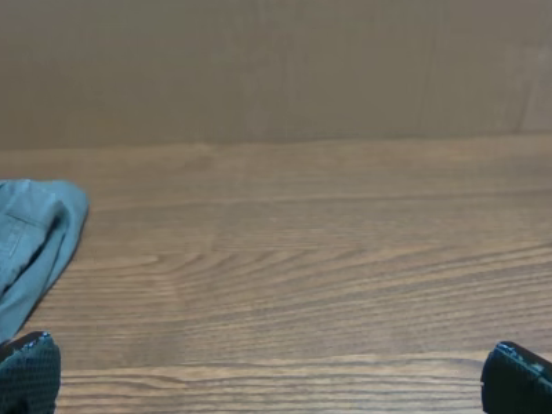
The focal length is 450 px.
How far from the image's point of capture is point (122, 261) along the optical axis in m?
0.394

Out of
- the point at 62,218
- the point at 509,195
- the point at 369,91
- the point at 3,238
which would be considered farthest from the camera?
the point at 369,91

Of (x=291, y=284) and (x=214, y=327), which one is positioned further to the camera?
(x=291, y=284)

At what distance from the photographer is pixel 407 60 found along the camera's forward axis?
56.7 centimetres

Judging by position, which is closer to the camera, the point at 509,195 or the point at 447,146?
the point at 509,195

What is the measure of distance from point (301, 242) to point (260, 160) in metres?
0.180

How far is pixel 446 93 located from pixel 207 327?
0.451 m

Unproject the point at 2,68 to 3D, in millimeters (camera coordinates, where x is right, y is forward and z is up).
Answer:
(-341, 550, 173)

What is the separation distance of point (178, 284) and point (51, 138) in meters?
0.362

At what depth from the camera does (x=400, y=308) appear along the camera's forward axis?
1.119 ft

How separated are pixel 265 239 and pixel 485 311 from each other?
0.631 ft

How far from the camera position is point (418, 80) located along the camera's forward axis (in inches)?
22.92

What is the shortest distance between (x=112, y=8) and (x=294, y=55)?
0.223m

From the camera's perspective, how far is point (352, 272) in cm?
37.7

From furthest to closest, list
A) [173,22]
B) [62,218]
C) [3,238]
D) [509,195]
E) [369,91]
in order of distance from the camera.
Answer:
[369,91] → [173,22] → [509,195] → [62,218] → [3,238]

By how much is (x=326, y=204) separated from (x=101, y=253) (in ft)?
0.740

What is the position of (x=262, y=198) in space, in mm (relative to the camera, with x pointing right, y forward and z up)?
(-14, 486, 10)

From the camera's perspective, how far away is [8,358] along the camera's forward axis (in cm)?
7.9

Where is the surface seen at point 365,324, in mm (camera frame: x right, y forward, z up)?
(65, 327, -86)

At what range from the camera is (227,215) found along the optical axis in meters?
0.456

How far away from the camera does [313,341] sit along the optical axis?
0.315 metres

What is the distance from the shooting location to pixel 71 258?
0.398 meters

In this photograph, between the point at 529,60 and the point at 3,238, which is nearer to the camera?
the point at 3,238
